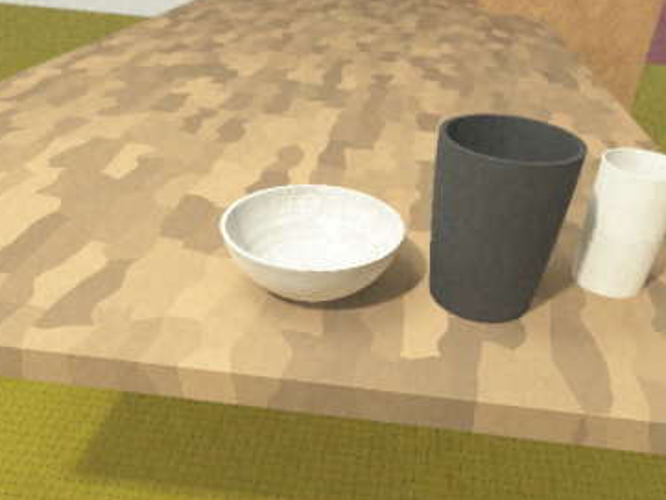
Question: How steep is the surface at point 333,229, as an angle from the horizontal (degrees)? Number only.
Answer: 51

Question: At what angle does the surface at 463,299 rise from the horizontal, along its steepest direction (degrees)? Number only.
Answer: 84

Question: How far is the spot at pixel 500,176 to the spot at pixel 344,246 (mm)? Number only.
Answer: 162

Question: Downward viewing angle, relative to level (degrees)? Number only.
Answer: 30

